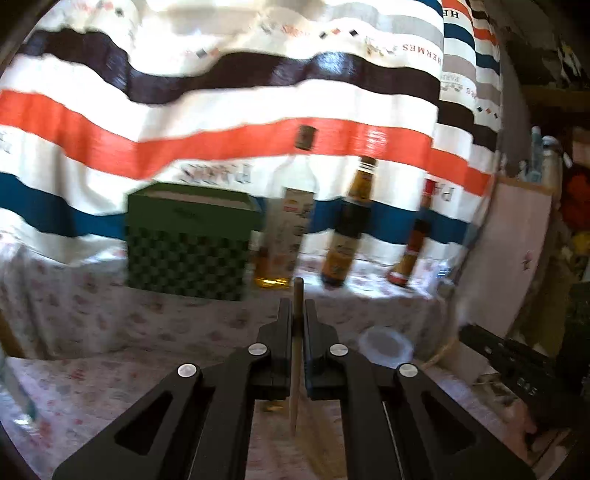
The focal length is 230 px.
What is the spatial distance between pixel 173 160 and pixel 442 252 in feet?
1.951

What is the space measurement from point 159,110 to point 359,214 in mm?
382

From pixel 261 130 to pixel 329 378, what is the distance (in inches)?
14.25

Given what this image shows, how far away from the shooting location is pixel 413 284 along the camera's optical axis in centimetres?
51.0

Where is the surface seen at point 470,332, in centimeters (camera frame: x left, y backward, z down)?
(-16.6, -15.4, 8.0)

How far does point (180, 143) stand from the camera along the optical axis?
28.5 cm

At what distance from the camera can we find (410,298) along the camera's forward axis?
0.451 m

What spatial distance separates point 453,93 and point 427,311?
21.13 inches

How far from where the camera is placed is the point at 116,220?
11.00 inches

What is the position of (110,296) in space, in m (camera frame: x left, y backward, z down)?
(0.290, -0.265, 0.079)

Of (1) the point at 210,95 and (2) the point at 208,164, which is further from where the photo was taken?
(2) the point at 208,164

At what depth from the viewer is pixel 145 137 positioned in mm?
268

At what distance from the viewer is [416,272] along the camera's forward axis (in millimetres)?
555

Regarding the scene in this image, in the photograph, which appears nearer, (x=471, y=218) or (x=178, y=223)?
(x=178, y=223)

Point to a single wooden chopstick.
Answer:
[295, 354]

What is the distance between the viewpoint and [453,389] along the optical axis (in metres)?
0.360

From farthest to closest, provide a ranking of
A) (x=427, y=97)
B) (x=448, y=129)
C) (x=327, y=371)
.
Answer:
(x=448, y=129) → (x=427, y=97) → (x=327, y=371)

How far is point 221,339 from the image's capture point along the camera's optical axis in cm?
34.1
